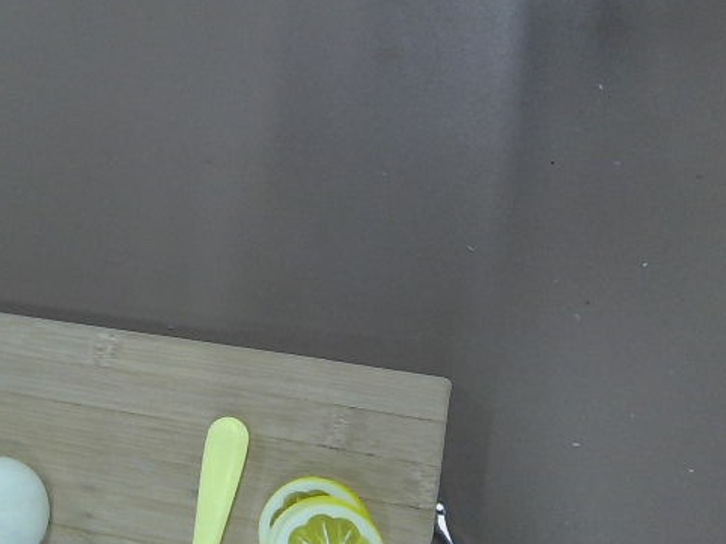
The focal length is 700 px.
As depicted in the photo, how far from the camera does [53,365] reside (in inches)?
14.96

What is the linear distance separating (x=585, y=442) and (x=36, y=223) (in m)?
0.327

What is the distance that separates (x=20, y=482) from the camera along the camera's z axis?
36.4 centimetres

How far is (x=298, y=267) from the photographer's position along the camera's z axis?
377 mm

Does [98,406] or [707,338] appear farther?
[98,406]

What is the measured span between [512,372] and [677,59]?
175 mm

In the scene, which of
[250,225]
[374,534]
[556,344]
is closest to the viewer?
[374,534]

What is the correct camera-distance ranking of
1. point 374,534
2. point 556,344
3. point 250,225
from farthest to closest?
point 250,225 → point 556,344 → point 374,534

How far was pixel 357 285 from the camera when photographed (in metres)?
0.372

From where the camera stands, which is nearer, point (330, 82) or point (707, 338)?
point (707, 338)

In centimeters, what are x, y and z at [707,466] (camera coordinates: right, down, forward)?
(16.9, 9.5, 34.2)

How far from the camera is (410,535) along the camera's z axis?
346mm

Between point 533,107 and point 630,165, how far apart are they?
0.183 ft

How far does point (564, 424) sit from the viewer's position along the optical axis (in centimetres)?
35.3

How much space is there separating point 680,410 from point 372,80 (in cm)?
22.9

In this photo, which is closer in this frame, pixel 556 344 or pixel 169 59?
pixel 556 344

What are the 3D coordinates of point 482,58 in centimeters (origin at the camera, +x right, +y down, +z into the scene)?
(6.2, -11.1, 36.5)

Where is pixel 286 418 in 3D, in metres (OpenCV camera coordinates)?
(-0.039, 0.076, 0.358)

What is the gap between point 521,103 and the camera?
1.184ft

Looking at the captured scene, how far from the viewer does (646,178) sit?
1.150 ft

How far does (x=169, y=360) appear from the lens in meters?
0.370

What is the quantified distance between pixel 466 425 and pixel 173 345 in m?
0.160
